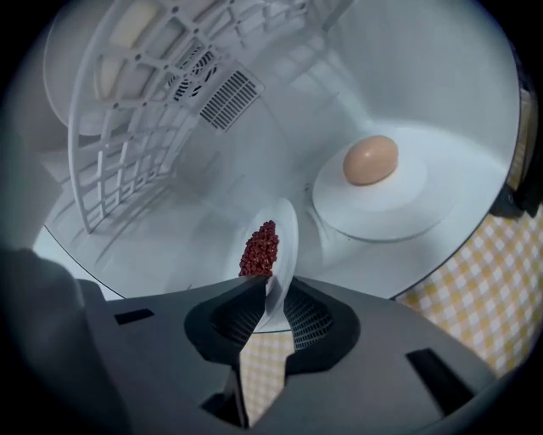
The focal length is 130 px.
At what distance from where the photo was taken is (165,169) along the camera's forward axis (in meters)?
0.184

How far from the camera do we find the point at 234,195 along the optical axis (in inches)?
9.42

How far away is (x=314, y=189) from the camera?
159mm

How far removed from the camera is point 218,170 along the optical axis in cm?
20.8

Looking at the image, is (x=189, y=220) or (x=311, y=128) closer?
(x=311, y=128)

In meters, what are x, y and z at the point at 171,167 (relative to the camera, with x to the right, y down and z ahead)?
(-0.188, -0.088, 0.193)

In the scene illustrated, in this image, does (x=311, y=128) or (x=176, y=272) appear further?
(x=311, y=128)

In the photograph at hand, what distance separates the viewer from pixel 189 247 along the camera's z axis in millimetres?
173

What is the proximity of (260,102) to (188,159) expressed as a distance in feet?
0.498

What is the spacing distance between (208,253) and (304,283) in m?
0.168

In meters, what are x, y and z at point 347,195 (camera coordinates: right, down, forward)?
(0.076, -0.020, 0.121)

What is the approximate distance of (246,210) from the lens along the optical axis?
0.846ft

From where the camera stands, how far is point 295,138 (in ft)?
0.598

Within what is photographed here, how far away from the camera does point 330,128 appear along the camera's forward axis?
6.75 inches

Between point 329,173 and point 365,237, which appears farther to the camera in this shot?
point 329,173

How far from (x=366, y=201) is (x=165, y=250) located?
244 millimetres

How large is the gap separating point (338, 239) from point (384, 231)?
0.041m
